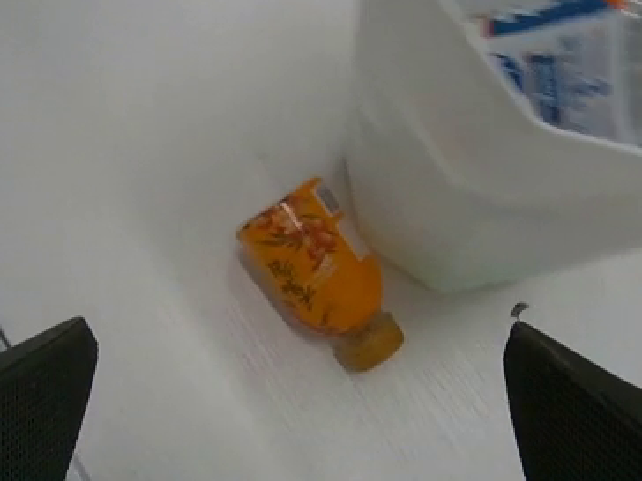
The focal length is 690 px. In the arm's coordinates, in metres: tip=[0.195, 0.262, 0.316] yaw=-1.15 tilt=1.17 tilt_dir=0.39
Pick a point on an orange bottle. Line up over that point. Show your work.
Orange bottle: at (302, 244)
Spot straight below the gripper: (285, 415)
Offset right in the picture ≈ 0.007 m
Offset up in the picture ≈ 0.092 m
Picture right, in the arm's axes = (cos(yaw), sin(yaw)) = (cos(-1.15), sin(-1.15)) = (0.408, -0.913)
Picture up, in the arm's axes = (-sin(yaw), cos(yaw)) = (0.913, 0.408)
Move = offset right * picture right + offset up * picture up = 0.007 * (0.408, -0.913) + 0.092 * (0.913, 0.408) = (0.087, 0.031) m
New position = tip + move = (0.195, 0.262) + (0.087, 0.031) = (0.282, 0.293) m
Distance to move = sqrt(0.087^2 + 0.031^2) = 0.092 m
Lined up to begin with (within 0.02 m)? 0.092 >= 0.02, so no
